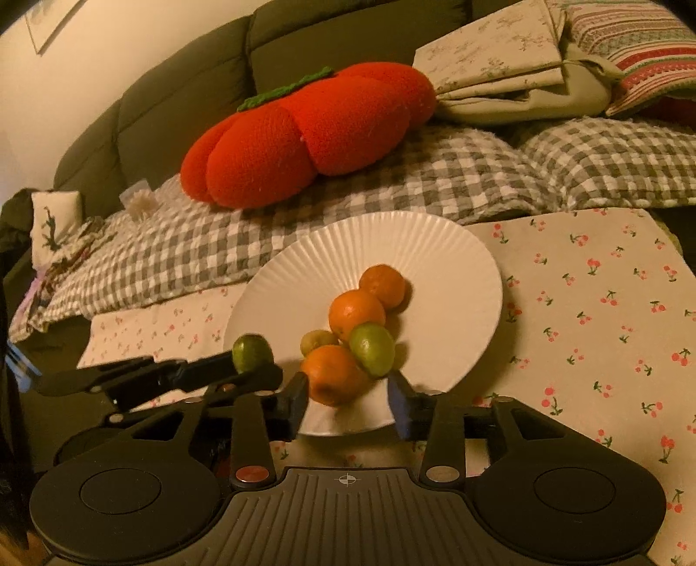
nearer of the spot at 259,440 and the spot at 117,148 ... spot at 259,440
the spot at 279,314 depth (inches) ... 10.8
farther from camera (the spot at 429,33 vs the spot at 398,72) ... spot at 429,33
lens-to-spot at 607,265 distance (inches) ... 8.1
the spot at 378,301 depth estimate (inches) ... 8.9
